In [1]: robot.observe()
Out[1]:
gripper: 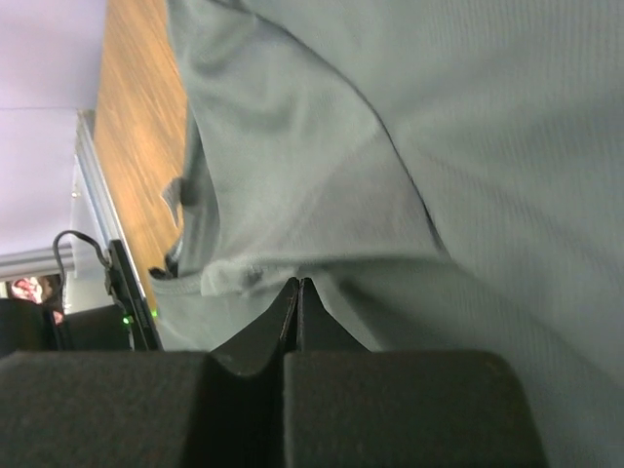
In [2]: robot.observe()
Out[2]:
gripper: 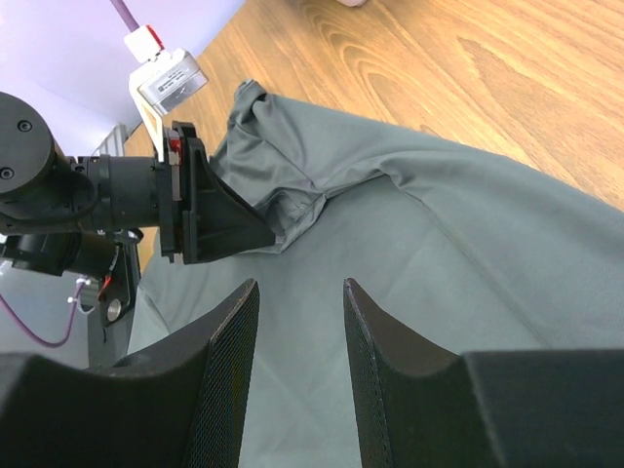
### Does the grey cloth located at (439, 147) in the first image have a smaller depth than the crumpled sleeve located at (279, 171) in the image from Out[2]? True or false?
true

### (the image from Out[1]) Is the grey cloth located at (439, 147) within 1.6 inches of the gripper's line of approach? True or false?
false

